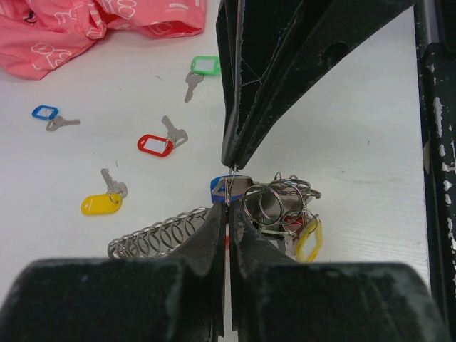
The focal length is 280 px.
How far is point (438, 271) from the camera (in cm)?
19.8
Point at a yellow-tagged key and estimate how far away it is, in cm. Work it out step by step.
Pixel: (107, 203)
Opposite edges: (100, 195), (102, 214)
Size in the image = √((102 − 100)² + (214 − 195)²) = 19 px
Physical size ≈ 2.1 cm
Depth = focal length × physical size ÷ size in the image = 280 × 2.1 ÷ 19 = 30.9 cm
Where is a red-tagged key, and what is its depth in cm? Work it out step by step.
Pixel: (159, 146)
Opposite edges: (152, 154), (158, 136)
Size in the image = √((158 − 152)² + (154 − 136)²) = 19 px
Physical size ≈ 2.2 cm
Depth = focal length × physical size ÷ size in the image = 280 × 2.2 ÷ 19 = 32.4 cm
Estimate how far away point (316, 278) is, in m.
0.03
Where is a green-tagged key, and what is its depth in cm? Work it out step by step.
Pixel: (203, 64)
Opposite edges: (205, 74), (206, 56)
Size in the image = √((206 − 205)² + (74 − 56)²) = 18 px
Physical size ≈ 2.4 cm
Depth = focal length × physical size ÷ size in the image = 280 × 2.4 ÷ 18 = 37.3 cm
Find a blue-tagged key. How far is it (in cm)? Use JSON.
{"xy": [46, 113], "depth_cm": 39.0}
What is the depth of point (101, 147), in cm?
33.7
